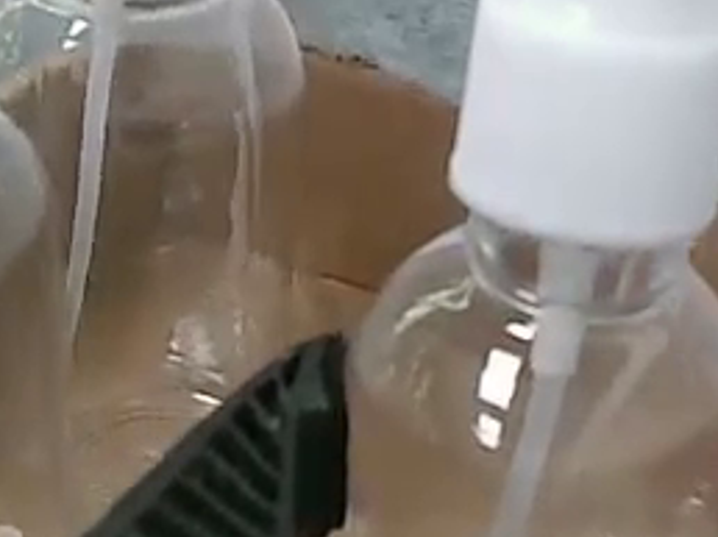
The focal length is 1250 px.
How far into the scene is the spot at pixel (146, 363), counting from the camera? Approximately 23.5 centimeters.
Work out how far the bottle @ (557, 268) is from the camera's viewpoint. Approximately 11.0 centimeters.
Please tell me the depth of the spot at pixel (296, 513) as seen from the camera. Approximately 11.5 centimeters.
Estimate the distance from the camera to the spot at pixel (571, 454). Approximately 11.8 centimeters.
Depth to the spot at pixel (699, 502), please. Approximately 12.4 centimeters.
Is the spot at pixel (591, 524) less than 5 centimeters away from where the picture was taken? No.
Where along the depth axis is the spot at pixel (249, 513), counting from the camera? Approximately 10.6 centimeters.
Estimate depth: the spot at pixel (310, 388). Approximately 12.2 centimeters.
